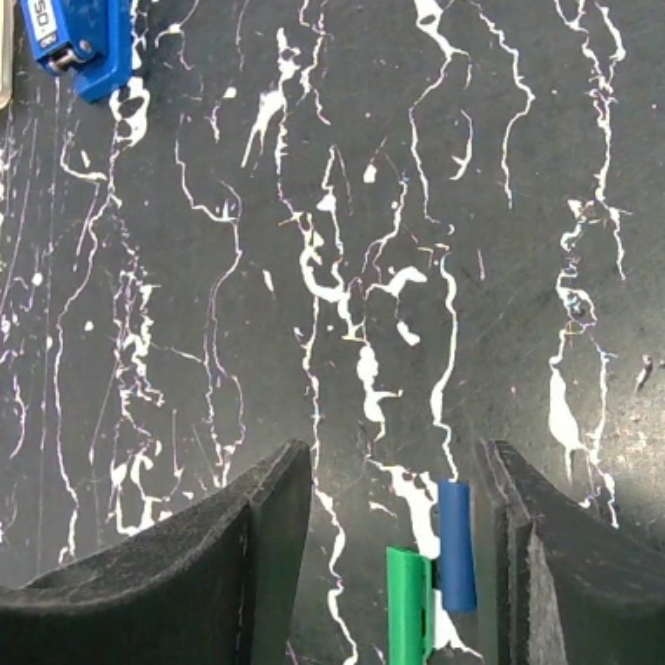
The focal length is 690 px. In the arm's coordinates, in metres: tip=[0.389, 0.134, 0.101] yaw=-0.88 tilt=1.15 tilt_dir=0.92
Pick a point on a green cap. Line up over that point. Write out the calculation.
Green cap: at (409, 613)
Spot straight below the gripper: (511, 476)
Error right in the picture ≈ -0.032 m
Error up in the picture ≈ -0.044 m
Picture right, in the arm's axes = (cos(yaw), sin(yaw)) = (cos(-0.88), sin(-0.88)) = (0.637, -0.771)
Picture up, in the arm's axes = (-sin(yaw), cos(yaw)) = (0.771, 0.637)
Move = error right × picture right + error up × picture up = -0.032 × (0.637, -0.771) + (-0.044) × (0.771, 0.637) = (-0.054, -0.003) m
Goal = tip + move = (0.389, 0.134) + (-0.054, -0.003) = (0.335, 0.131) m
Length of the move = √((-0.054)² + (-0.003)²) = 0.054 m
Lined up to begin with (within 0.02 m)? 0.054 ≥ 0.02, so no
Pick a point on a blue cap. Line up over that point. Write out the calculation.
Blue cap: at (456, 545)
Spot straight below the gripper: (511, 476)
Error right in the picture ≈ -0.014 m
Error up in the picture ≈ -0.022 m
Picture right, in the arm's axes = (cos(yaw), sin(yaw)) = (cos(-0.88), sin(-0.88)) = (0.637, -0.771)
Picture up, in the arm's axes = (-sin(yaw), cos(yaw)) = (0.771, 0.637)
Move = error right × picture right + error up × picture up = -0.014 × (0.637, -0.771) + (-0.022) × (0.771, 0.637) = (-0.026, -0.003) m
Goal = tip + move = (0.389, 0.134) + (-0.026, -0.003) = (0.363, 0.131) m
Length of the move = √((-0.026)² + (-0.003)²) = 0.026 m
Lined up to begin with (within 0.02 m)? 0.026 ≥ 0.02, so no
